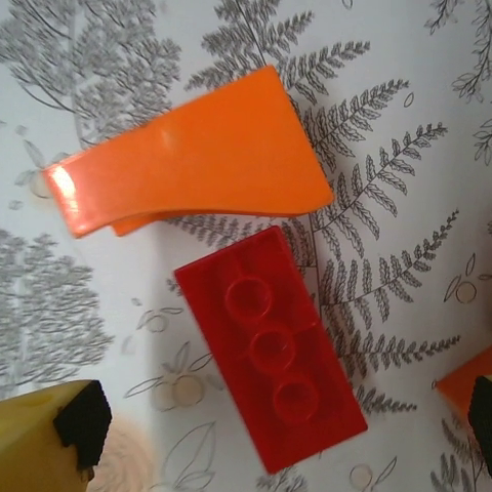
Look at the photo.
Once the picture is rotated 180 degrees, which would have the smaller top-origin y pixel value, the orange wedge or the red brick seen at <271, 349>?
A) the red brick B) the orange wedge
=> A
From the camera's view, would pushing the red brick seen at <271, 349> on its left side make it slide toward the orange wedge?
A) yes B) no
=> B
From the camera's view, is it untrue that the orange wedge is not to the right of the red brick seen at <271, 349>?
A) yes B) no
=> B
